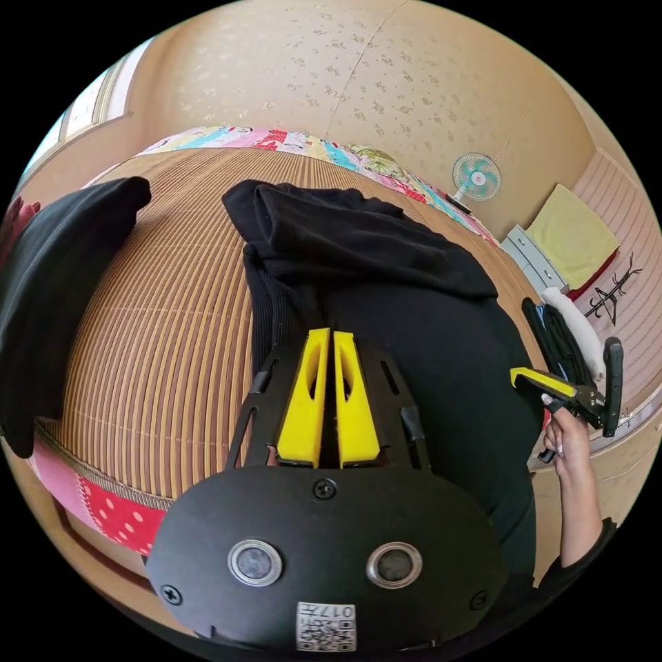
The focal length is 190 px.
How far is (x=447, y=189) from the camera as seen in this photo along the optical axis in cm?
149.3

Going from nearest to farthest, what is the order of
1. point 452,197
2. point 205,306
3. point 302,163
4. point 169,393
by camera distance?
point 169,393 → point 205,306 → point 302,163 → point 452,197

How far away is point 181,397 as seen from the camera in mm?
139

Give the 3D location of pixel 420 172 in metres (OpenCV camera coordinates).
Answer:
(0.859, -1.614, 1.379)

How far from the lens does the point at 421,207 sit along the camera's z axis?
0.75 meters

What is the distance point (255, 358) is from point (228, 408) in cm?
5.3

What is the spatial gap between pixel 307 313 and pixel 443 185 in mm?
2317

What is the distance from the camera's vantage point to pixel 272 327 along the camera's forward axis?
192mm

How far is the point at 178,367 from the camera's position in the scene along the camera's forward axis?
5.90 inches

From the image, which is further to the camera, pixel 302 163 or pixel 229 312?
pixel 302 163

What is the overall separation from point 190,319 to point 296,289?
0.13 m

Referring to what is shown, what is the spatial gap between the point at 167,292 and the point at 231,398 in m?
0.15

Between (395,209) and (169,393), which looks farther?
(395,209)

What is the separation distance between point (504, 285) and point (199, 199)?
3.545ft

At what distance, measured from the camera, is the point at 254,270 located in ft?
0.71

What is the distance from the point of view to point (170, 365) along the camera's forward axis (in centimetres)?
14.7

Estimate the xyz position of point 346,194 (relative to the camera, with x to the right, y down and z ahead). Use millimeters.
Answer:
(35, -361, 415)

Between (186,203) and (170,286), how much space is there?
24.0 cm

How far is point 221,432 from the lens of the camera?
13.9 cm

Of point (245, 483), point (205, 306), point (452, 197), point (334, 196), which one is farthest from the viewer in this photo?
point (452, 197)

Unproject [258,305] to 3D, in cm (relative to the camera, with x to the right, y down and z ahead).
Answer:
(-7.9, -3.5, 20.0)

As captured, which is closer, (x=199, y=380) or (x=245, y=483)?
(x=245, y=483)

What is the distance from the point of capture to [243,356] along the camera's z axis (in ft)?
0.59
